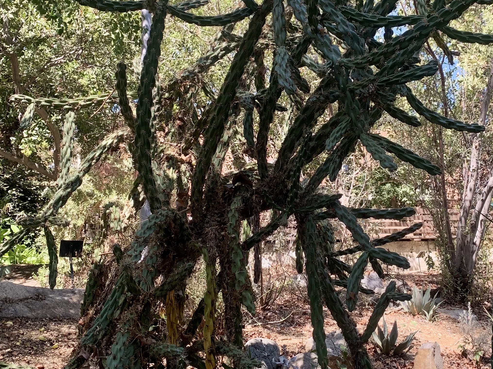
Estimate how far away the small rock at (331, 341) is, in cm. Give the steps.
Opposite edges: (305, 351), (345, 340)
True size: about 32.9 cm
Apparent size = sqrt((345 - 305)^2 + (351 - 340)^2) = 41 px
Focal length: about 590 px
Distance = focal length * true size / apparent size = 590 * 32.9 / 41 = 473.4 cm
